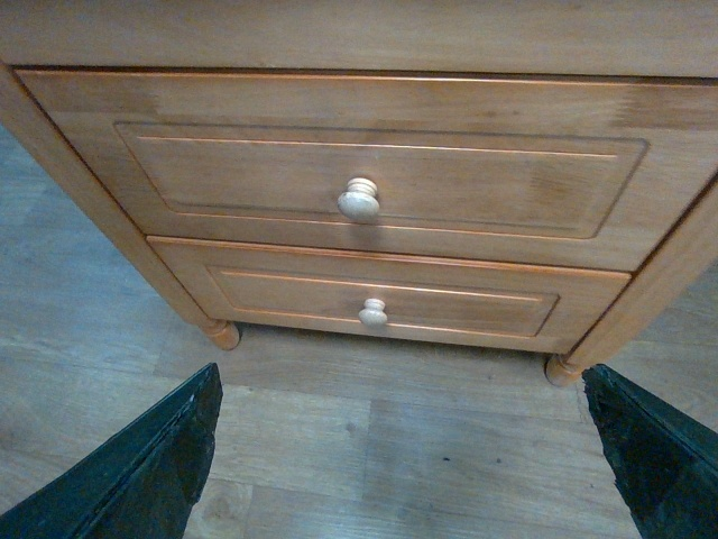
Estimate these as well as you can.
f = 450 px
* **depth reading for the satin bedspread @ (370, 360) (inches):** Satin bedspread not visible
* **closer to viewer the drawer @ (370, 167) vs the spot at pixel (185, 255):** drawer @ (370, 167)
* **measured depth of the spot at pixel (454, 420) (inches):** 20.1
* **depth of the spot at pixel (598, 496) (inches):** 18.1
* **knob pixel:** (373, 313)
